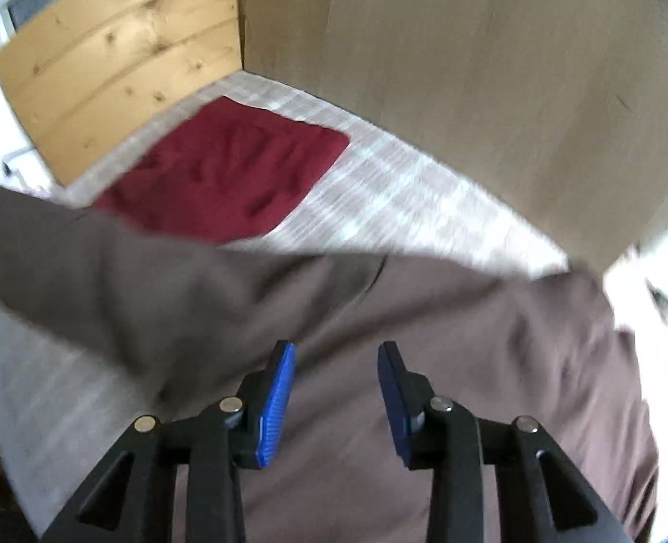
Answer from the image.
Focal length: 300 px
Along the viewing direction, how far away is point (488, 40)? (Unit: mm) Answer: 162 mm
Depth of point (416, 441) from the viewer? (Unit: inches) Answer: 2.7 in
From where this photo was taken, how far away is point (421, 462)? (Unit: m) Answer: 0.065 m
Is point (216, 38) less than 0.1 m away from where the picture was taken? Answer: Nope
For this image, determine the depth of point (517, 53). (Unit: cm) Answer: 15.1 cm
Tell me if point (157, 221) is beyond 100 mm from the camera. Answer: Yep
